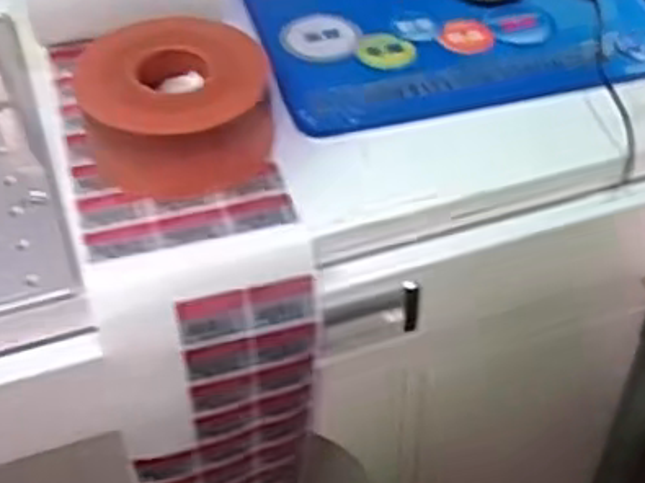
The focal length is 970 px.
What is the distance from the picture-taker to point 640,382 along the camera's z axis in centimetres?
68.0

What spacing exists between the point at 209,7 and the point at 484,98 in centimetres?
16.9

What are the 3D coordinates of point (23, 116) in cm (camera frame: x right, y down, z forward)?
(-16.1, -6.6, 55.0)

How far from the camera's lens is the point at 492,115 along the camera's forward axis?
0.550m

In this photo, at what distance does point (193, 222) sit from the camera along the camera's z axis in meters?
0.500

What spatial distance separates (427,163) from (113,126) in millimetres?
167

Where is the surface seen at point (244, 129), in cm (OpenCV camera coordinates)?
(-4.0, -5.8, 51.8)

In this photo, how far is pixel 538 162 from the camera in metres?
0.536

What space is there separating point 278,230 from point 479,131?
13.6 cm

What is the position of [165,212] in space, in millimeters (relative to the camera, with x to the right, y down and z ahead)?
(-79, -14, 509)

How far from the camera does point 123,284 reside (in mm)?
475

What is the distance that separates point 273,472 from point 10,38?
304 millimetres

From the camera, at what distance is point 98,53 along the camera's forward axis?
0.524 meters

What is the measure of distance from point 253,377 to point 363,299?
72 millimetres

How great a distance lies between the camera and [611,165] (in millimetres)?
531

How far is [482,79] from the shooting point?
1.894 ft

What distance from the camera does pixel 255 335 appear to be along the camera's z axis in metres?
0.500
